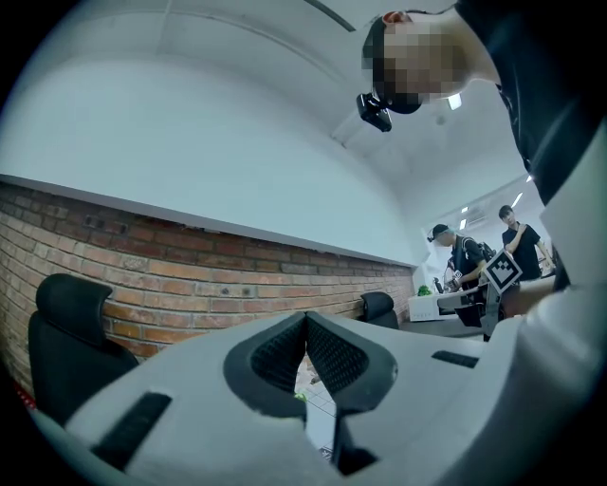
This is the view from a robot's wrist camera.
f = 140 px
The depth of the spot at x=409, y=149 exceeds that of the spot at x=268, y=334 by 1746 mm.
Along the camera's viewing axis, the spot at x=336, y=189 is 1012 mm out.
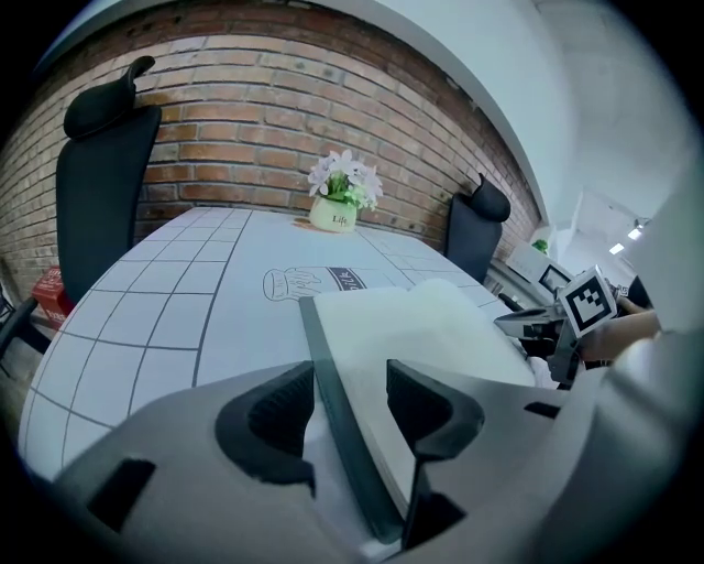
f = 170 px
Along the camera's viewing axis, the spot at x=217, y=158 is 325 mm out.
